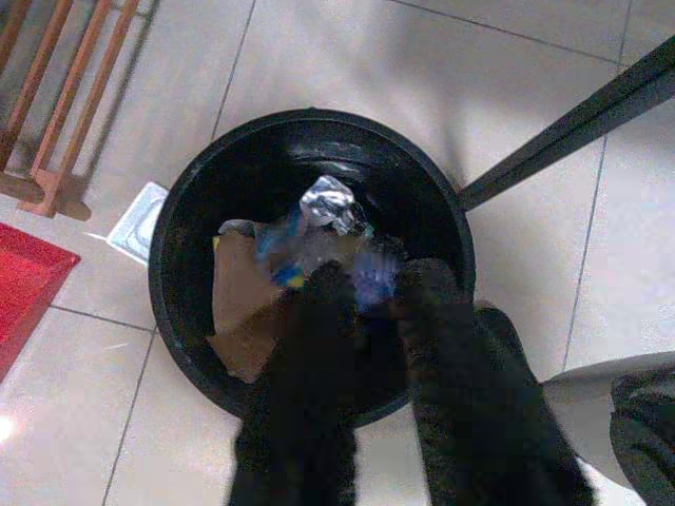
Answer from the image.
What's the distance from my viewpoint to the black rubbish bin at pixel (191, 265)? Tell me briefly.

Estimated at 39.2 centimeters.

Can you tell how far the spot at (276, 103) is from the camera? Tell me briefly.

Roughly 59.8 centimeters.

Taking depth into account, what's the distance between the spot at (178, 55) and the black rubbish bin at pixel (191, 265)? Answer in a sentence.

I'd say 35.7 centimeters.

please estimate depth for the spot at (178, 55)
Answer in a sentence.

The camera is 58.9 centimeters from the spot at (178, 55).

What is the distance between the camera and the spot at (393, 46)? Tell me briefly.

Looks like 61.2 centimeters.

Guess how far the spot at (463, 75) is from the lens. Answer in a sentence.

It's 61.5 centimeters away.

